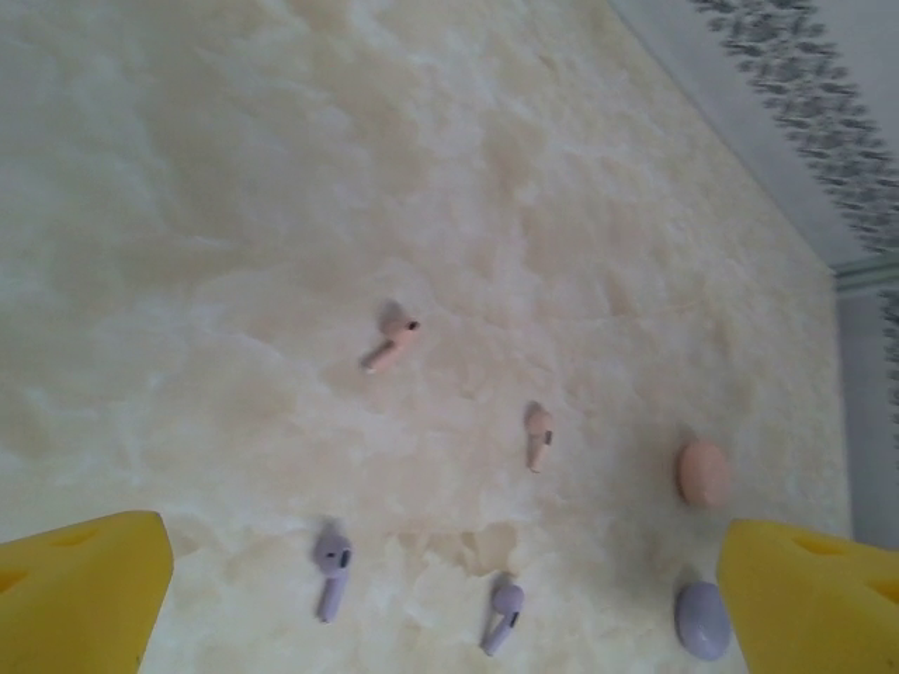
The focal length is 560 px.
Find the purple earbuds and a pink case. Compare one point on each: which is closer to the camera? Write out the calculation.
Purple earbuds: pixel (332, 569), depth ≈ 21.4 cm
Pink case: pixel (703, 472), depth ≈ 39.0 cm
Depths: 21.4 < 39.0
Answer: purple earbuds
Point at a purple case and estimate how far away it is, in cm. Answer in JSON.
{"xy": [703, 619], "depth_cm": 36.1}
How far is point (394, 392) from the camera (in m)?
0.252
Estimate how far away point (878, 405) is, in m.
0.717
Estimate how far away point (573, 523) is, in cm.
31.9
